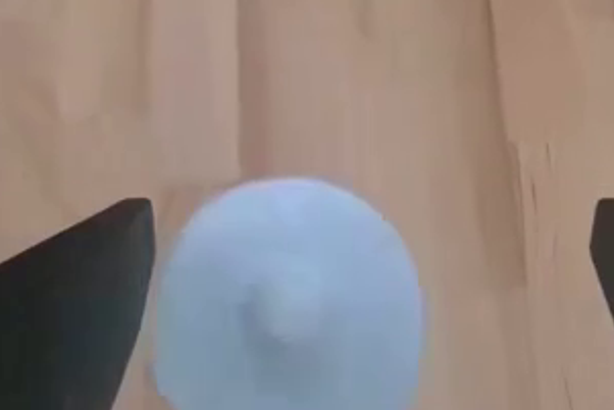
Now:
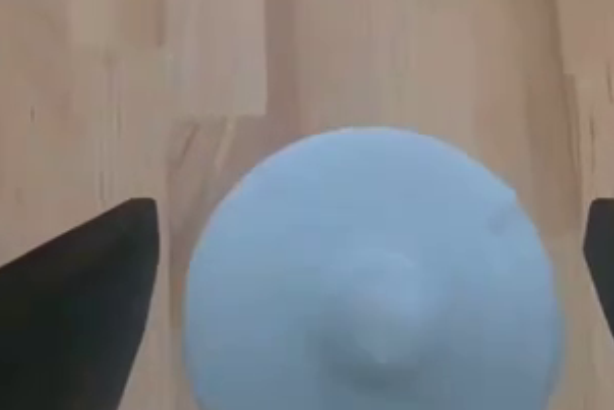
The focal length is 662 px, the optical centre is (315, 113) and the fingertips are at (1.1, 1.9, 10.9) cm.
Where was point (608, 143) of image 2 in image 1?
[549, 205]
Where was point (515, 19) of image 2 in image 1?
[463, 94]
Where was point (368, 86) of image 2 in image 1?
[333, 154]
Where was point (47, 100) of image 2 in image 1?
[37, 164]
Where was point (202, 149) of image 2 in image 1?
[179, 211]
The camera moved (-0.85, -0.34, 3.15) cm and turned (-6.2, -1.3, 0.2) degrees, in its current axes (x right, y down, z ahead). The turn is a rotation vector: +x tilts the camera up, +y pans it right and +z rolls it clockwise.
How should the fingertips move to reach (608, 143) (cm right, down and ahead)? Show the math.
In image 1: (549, 205)
Lens distortion: small
Corrected for the turn = (549, 205) rotated by (6.2, 1.3, -0.2) degrees = (564, 132)
Disparity in x = 564 - 608 = -44 px
Pixels from centre = 564 - 315 = 249 px
Depth = (focal length * move right - pixels from centre * move ahead) / disparity = (662 * (-0.85) - 249 * 3.15) / (-44) = (-562.7 - 784.35) / (-44) = -1347.05 / (-44) = 30.6 cm
Right of the camera = (x - centre x) * depth / focal length = (608 - 315) * 30.6 / 662 = 13.5 cm
Down from the camera = (y - centre y) * depth / focal length = (143 - 113) * 30.6 / 662 = 1.4 cm
From the fingertips = (right, down, depth) - fingertips = (13.5, 1.4, 30.6) - (1.1, 1.9, 10.9) = (12.4, -0.5, 19.7) cm
Between the fingers? no
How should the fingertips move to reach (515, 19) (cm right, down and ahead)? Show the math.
In image 1: (463, 94)
Lens distortion: small
Corrected for the turn = (463, 94) rotated by (6.2, 1.3, -0.2) degrees = (480, 21)
Disparity in x = 480 - 515 = -35 px
Pixels from centre = 480 - 315 = 165 px
Depth = (focal length * move right - pixels from centre * move ahead) / disparity = (662 * (-0.85) - 165 * 3.15) / (-35) = (-562.7 - 519.75) / (-35) = -1082.45 / (-35) = 30.9 cm
Right of the camera = (x - centre x) * depth / focal length = (515 - 315) * 30.9 / 662 = 9.3 cm
Down from the camera = (y - centre y) * depth / focal length = (19 - 113) * 30.9 / 662 = -4.4 cm
From the fingertips = (right, down, depth) - fingertips = (9.3, -4.4, 30.9) - (1.1, 1.9, 10.9) = (8.2, -6.3, 20.0) cm
Between the fingers? no
